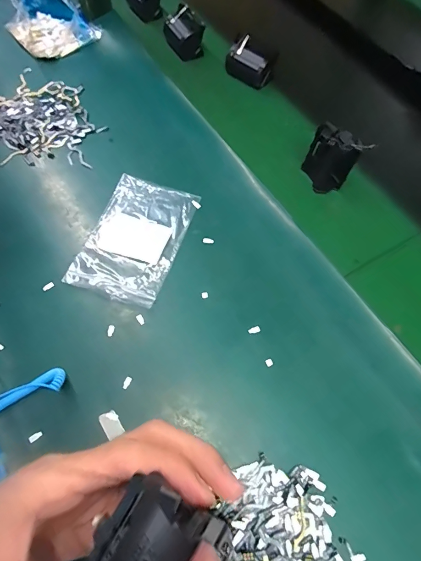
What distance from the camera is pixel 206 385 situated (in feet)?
1.135

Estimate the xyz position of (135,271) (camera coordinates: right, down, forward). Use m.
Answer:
(-0.080, -0.009, 0.388)

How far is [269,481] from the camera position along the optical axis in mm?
300

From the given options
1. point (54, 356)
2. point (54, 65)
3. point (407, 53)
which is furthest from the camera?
point (407, 53)

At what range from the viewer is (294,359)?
1.159ft

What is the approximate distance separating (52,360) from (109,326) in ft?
0.201

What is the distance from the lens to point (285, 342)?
0.360 m

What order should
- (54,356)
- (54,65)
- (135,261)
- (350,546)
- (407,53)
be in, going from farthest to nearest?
(407,53) > (54,65) > (135,261) > (54,356) > (350,546)

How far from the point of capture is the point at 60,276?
1.259 feet

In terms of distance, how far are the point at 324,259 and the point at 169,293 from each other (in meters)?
0.165

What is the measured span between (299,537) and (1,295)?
0.350 metres

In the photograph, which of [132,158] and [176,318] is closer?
[176,318]

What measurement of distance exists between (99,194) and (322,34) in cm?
77.5

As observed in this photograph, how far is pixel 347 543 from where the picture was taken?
0.290 m

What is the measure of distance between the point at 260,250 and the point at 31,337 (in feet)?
0.819

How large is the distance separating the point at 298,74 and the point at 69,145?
75.2cm

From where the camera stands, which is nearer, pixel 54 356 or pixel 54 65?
pixel 54 356

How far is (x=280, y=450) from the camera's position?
319mm

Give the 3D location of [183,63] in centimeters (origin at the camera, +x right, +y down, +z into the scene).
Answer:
(-4.1, -33.4, 56.1)

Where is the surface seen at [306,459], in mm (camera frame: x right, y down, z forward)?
(83, 154, 316)

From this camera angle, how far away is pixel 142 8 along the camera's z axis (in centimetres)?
58.8

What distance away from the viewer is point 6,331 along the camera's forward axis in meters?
0.359

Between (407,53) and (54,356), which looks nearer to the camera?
(54,356)
